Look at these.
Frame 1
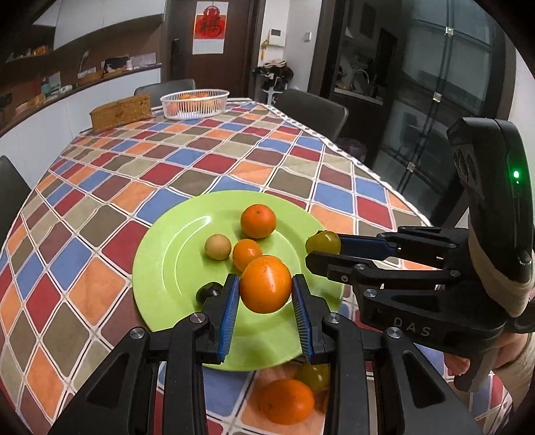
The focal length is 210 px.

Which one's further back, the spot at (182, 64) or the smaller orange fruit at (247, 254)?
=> The spot at (182, 64).
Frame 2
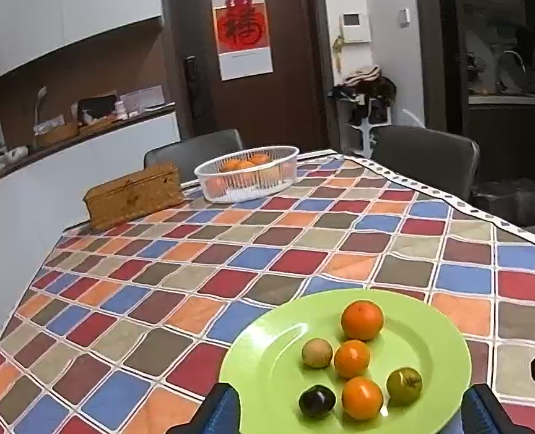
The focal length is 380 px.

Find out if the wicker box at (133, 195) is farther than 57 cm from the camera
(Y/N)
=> Y.
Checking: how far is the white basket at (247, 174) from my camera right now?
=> 85.5 cm.
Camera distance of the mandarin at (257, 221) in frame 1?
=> 22.2 cm.
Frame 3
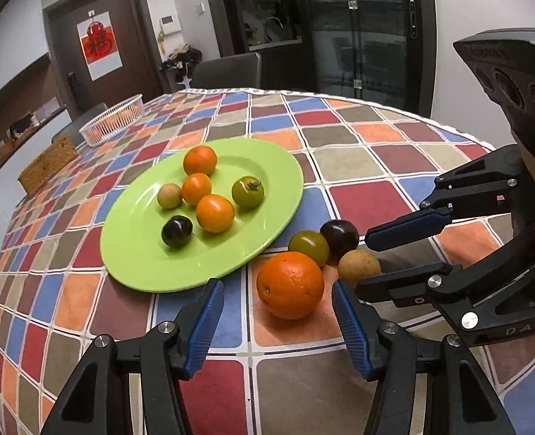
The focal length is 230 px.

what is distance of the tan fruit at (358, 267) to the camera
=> 12.9 cm.
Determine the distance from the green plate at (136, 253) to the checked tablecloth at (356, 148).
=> 27.0 cm.
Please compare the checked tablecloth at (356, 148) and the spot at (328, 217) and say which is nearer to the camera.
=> The spot at (328, 217).
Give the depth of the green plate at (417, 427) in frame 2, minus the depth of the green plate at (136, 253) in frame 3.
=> 3.7 cm.
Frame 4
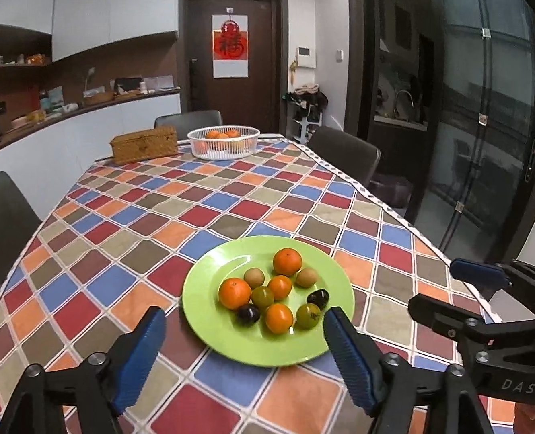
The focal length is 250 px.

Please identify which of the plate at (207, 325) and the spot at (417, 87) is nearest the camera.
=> The plate at (207, 325).
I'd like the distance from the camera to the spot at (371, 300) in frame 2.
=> 37.8 cm.
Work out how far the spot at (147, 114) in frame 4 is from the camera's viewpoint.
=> 160.9 cm.
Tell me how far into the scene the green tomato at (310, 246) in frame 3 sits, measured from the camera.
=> 14.7 cm.
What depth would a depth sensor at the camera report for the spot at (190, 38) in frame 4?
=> 175.8 cm.
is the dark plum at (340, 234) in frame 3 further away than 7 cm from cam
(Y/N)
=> Y.
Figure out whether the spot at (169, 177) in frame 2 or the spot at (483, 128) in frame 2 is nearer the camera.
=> The spot at (169, 177) in frame 2.
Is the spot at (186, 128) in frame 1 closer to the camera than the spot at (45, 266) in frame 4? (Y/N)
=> N.
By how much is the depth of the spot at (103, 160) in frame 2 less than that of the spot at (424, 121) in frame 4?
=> 70.9 cm.
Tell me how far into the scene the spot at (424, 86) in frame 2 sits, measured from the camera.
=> 180.9 cm.
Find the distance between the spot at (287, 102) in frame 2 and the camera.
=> 245.5 cm.
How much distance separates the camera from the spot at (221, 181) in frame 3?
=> 25.1 cm.
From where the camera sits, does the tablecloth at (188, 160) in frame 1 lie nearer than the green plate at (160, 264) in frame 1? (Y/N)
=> N.
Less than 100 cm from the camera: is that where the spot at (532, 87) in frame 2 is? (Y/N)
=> N.
